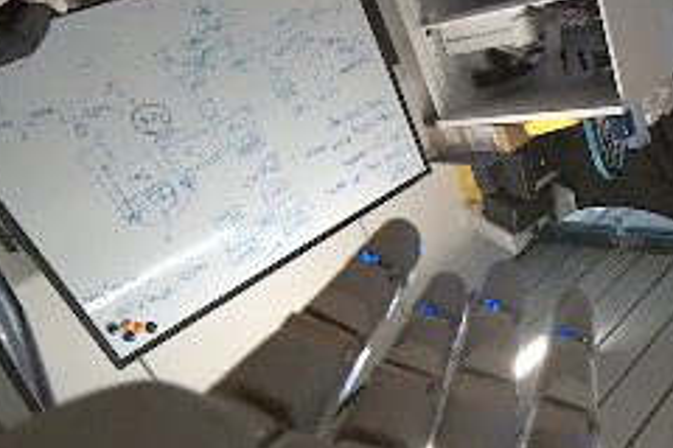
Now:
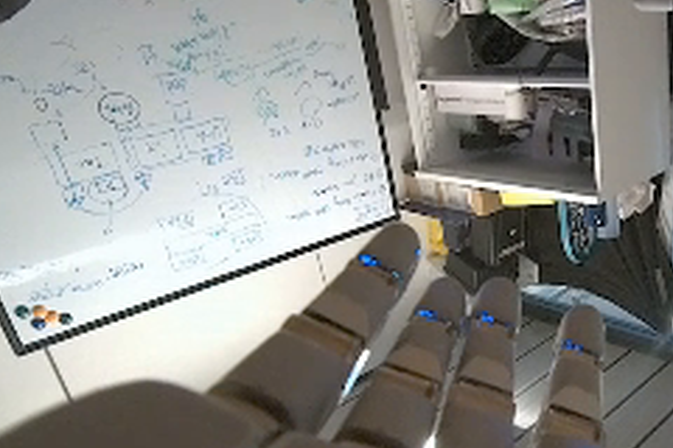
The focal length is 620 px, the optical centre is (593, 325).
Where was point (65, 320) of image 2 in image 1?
[151, 329]
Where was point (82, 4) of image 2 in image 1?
[94, 22]
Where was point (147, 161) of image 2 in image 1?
[188, 164]
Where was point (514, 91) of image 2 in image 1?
[519, 14]
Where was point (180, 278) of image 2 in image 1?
[242, 271]
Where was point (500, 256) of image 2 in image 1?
[535, 189]
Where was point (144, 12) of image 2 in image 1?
[151, 17]
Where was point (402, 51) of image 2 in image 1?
[401, 1]
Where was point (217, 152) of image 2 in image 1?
[248, 142]
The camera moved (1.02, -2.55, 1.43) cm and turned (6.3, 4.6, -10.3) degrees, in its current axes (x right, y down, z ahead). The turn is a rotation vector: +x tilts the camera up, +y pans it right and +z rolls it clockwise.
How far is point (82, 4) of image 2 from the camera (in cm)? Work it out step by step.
Match in image 1: (94, 22)
Lens distortion: small, but non-square pixels can throw off triangulation
Depth: about 152.9 cm
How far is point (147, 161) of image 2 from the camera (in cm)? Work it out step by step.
Match in image 1: (188, 164)
Lens distortion: small, but non-square pixels can throw off triangulation
Depth: about 170.3 cm
